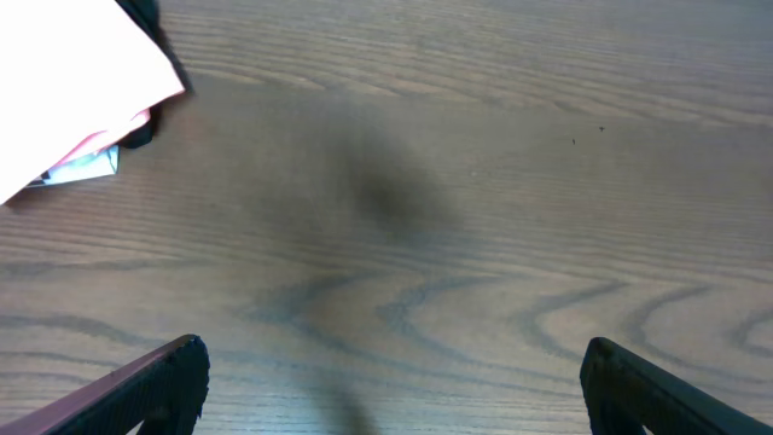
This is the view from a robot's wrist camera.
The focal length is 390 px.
<question>If you want to line up with the pink cloth at pixel (87, 68), is it a left or a right move? Tell me briefly.</question>
<answer>Left, judging by the image.</answer>
<question>Tell me whether the jaws would still fall short of the pink cloth at pixel (87, 68) once pushed 100 millimetres along their axis. Write 1 for yes and 0 for no.</question>
<answer>1</answer>
<question>End effector frame, image vertical: up or down toward the pink cloth at pixel (87, 68)? Answer in a sentence.</question>
<answer>Head up to aim at the pink cloth at pixel (87, 68).</answer>
